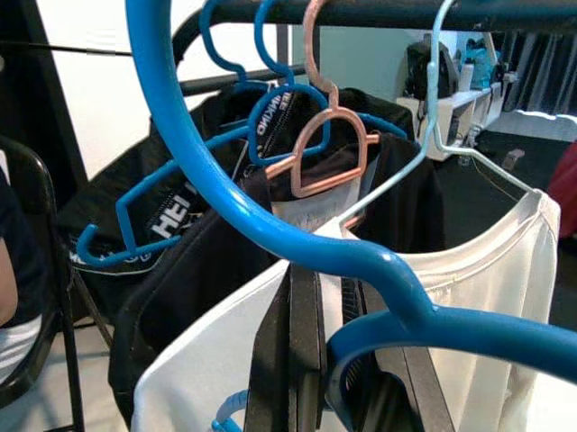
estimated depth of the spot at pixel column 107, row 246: 30.9cm.
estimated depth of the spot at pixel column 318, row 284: 8.3cm.
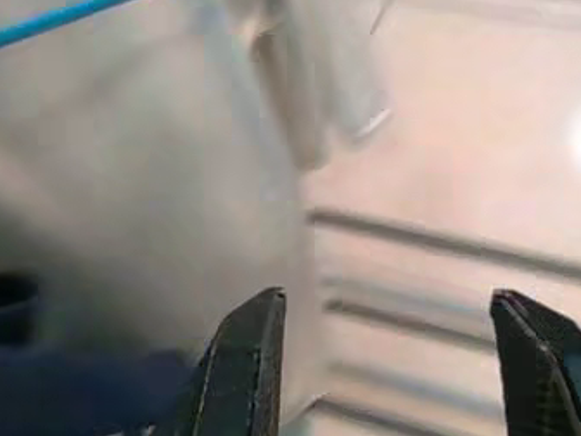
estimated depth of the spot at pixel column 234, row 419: 7.7cm.
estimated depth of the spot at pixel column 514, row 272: 83.0cm.
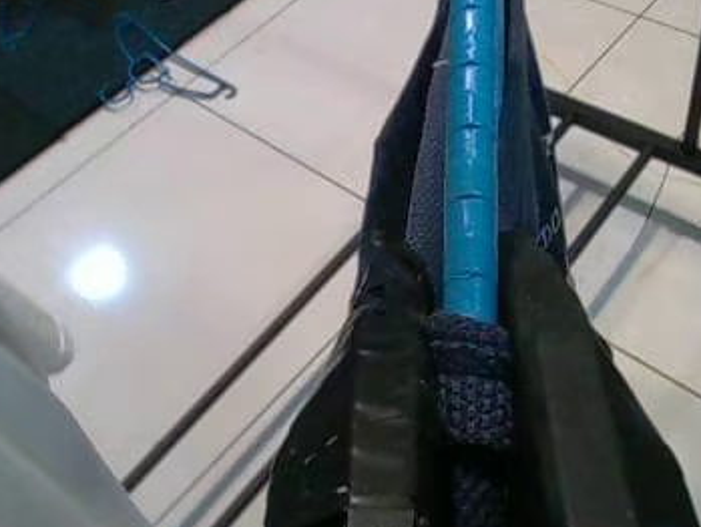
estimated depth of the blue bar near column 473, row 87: 11.6cm.
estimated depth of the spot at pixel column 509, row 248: 9.8cm.
